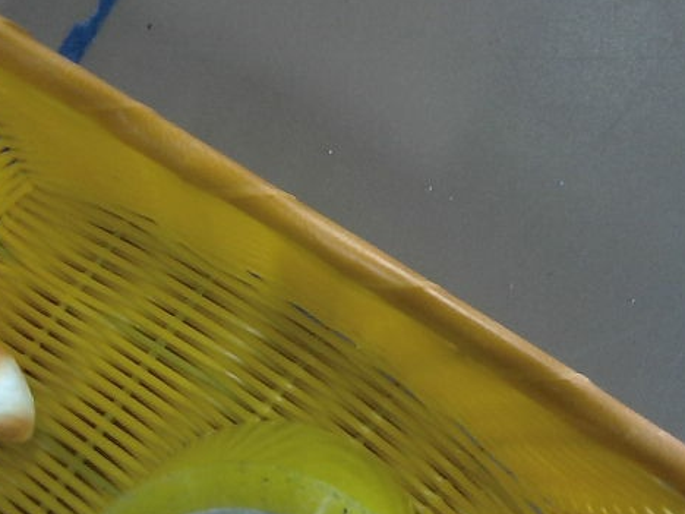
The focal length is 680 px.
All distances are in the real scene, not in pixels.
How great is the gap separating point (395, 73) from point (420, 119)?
0.019 metres

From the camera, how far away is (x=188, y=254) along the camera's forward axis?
0.236 m

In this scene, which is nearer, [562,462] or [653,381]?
[562,462]

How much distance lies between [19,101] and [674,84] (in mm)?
215

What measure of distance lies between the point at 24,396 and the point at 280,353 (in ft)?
0.263

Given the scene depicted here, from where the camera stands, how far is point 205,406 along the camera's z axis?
233mm

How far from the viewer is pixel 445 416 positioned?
221 mm

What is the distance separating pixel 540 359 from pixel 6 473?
0.187 meters

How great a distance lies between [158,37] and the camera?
0.839ft

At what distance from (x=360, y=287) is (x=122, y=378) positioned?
0.106 metres

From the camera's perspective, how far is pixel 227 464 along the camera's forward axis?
0.608 ft

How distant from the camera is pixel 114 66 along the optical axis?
25.6 centimetres

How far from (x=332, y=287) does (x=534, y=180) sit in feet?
0.302

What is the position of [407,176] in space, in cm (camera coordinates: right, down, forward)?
(2.3, -2.9, 24.2)

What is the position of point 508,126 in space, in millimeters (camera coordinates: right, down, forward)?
(60, -47, 239)

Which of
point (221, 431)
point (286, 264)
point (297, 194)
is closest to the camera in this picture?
point (286, 264)

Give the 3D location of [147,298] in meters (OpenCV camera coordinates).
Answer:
(-0.068, 0.014, 0.240)

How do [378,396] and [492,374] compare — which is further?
[378,396]

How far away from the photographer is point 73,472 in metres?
0.238

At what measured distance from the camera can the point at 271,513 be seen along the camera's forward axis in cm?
18.2

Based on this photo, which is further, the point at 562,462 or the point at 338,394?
the point at 338,394

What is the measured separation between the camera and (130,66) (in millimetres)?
256

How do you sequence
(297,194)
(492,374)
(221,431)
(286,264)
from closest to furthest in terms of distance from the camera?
1. (492,374)
2. (286,264)
3. (221,431)
4. (297,194)
